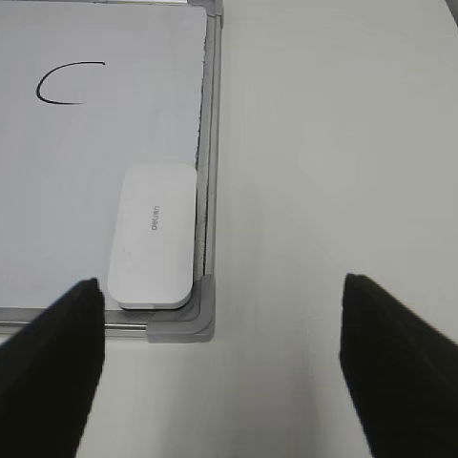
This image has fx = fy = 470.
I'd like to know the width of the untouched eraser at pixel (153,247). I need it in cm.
The span of the untouched eraser at pixel (153,247) from edge to edge is 6 centimetres.

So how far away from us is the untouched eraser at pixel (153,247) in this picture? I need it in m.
The untouched eraser at pixel (153,247) is at a depth of 0.34 metres.

